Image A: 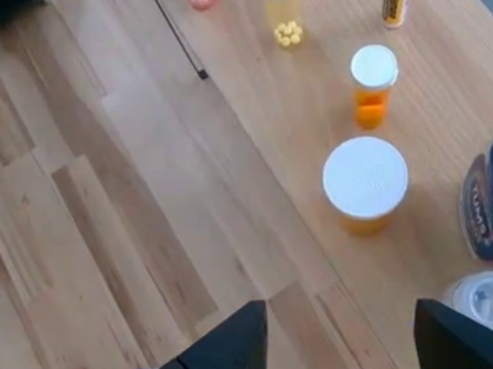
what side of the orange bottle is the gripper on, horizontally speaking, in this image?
left
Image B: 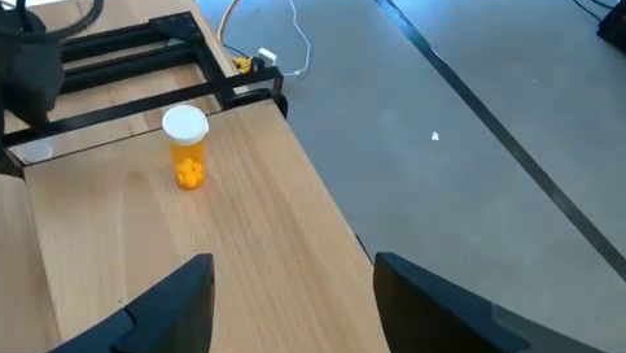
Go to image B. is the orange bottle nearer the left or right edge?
left
